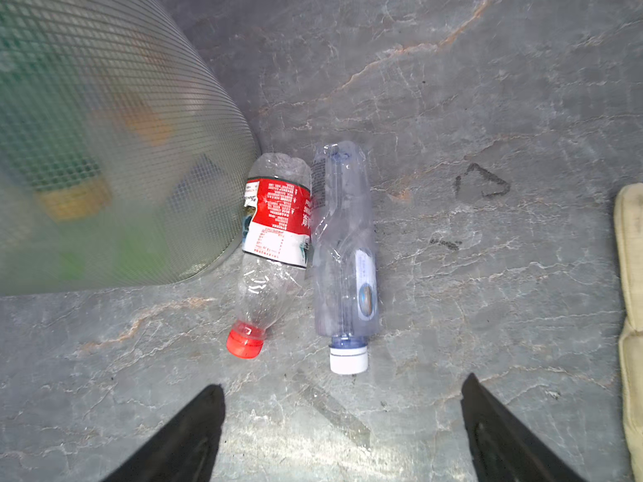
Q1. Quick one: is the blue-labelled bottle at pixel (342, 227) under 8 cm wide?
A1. yes

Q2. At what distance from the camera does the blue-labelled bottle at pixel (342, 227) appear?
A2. 23.2 cm

